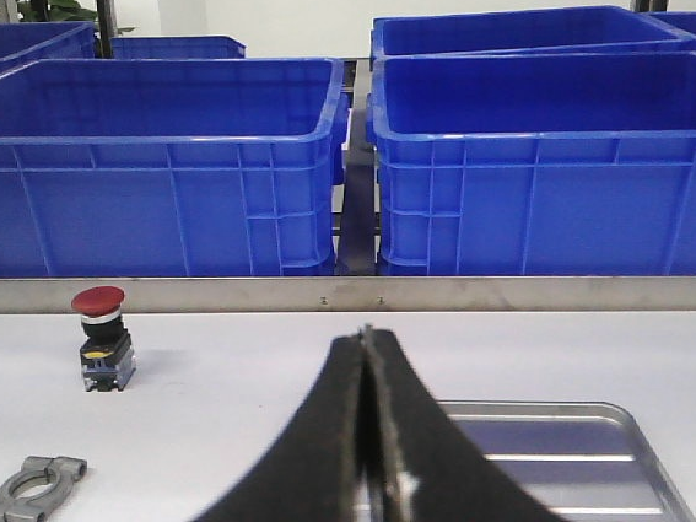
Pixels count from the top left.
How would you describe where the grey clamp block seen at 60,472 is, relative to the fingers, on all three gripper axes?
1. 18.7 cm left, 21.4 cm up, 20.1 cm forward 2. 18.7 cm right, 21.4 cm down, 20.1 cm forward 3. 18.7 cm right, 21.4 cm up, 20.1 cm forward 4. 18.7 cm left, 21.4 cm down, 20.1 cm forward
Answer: 4
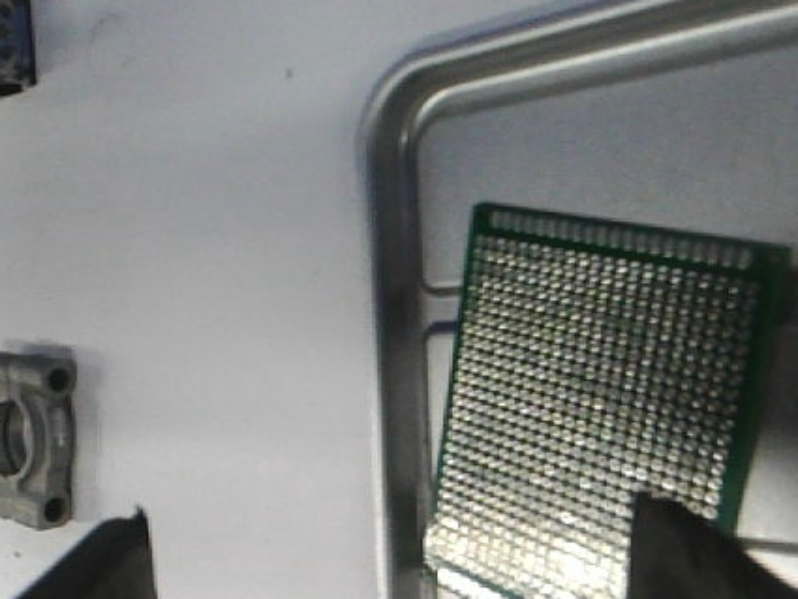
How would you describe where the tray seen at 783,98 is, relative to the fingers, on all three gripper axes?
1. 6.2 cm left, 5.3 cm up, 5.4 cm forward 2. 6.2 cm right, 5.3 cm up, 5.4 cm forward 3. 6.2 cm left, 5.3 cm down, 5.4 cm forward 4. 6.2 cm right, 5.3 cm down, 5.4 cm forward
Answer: 2
